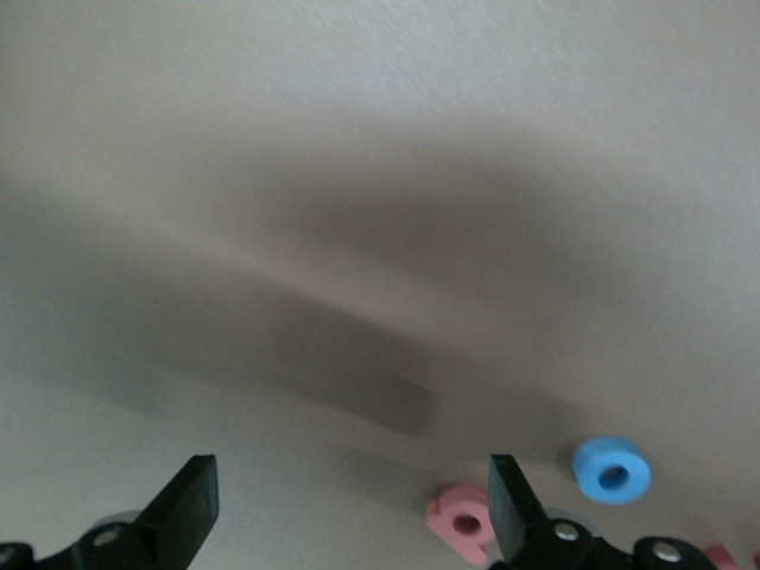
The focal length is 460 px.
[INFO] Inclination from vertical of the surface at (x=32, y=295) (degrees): 90°
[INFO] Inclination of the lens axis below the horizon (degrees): 68°
